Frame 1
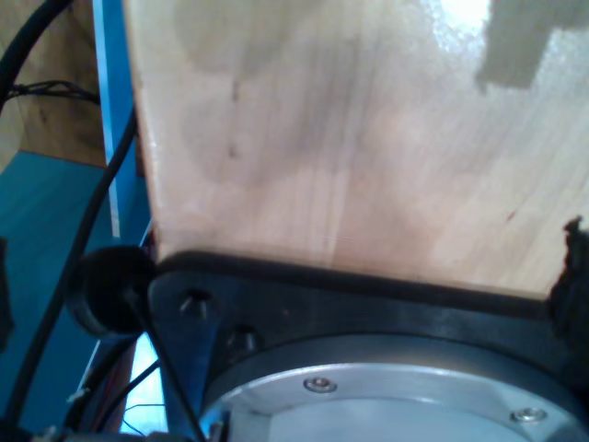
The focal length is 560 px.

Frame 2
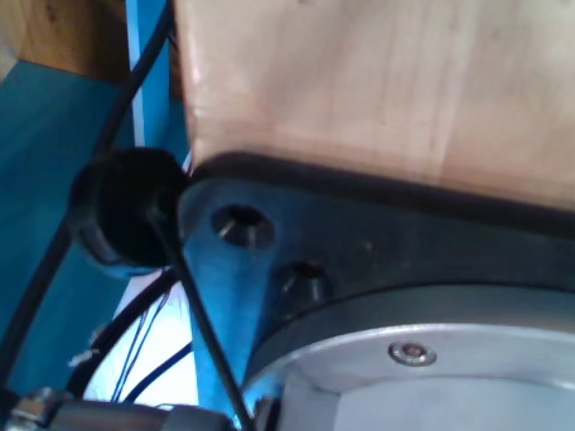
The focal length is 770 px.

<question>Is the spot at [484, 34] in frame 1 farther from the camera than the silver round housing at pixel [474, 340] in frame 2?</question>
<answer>no</answer>
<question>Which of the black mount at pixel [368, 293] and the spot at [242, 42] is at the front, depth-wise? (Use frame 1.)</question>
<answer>spot at [242, 42]</answer>
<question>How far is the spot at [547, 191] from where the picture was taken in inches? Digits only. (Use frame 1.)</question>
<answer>4.4</answer>
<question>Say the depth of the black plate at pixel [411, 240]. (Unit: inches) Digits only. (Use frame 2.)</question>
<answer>5.0</answer>
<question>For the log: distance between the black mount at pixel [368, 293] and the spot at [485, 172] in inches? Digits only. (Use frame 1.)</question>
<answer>1.5</answer>
